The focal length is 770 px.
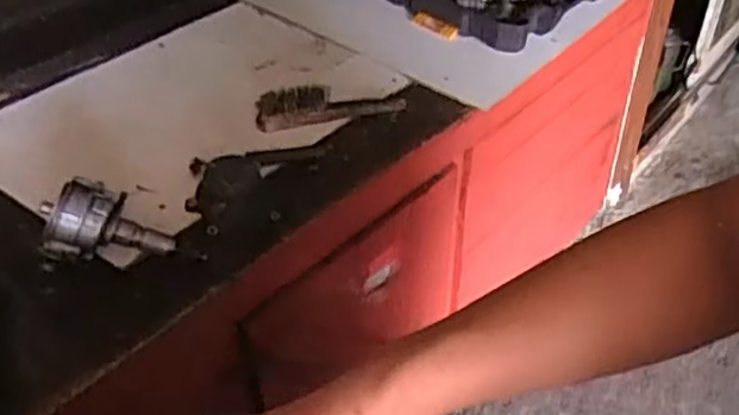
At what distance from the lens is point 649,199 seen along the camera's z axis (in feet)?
6.624

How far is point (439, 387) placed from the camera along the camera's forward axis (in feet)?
1.312

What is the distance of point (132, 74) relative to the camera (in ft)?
3.797

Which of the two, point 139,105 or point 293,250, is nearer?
point 293,250

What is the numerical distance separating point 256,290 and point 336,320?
0.165 meters

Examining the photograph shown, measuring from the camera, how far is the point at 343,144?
1.086m

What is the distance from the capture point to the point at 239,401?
0.975m

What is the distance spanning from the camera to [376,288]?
1.151 meters

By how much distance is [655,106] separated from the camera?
6.671 feet

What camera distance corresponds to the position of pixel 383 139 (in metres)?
1.104

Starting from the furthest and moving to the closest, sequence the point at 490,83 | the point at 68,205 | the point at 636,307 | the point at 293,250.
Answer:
1. the point at 490,83
2. the point at 293,250
3. the point at 68,205
4. the point at 636,307

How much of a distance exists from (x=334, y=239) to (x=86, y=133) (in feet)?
1.158

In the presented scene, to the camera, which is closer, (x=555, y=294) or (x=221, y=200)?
(x=555, y=294)

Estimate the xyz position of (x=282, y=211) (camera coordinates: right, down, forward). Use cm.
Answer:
(-10.1, 0.5, 96.8)

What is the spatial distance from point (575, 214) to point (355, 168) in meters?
0.895

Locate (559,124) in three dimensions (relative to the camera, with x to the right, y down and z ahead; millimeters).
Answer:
(367, -161, 1440)

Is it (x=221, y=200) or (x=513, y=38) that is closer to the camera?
(x=221, y=200)

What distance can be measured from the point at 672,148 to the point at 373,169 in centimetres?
134.6

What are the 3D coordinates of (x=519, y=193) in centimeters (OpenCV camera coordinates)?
(29.6, -2.8, 147.5)

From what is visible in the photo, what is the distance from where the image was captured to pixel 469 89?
1.340 meters

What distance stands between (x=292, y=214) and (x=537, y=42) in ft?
1.882

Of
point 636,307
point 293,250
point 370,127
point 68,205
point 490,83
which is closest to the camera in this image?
point 636,307

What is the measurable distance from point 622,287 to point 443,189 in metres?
0.812
